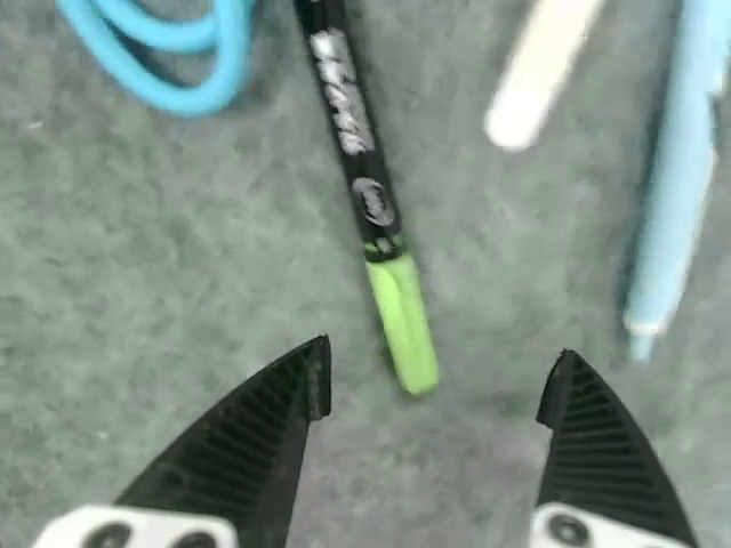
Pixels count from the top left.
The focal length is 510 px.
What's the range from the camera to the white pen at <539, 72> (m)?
0.114
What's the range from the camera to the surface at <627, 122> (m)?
0.128
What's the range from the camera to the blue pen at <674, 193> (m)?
0.129
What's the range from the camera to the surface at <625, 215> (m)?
0.137
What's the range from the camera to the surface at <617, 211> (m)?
0.137
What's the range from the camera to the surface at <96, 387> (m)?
0.141
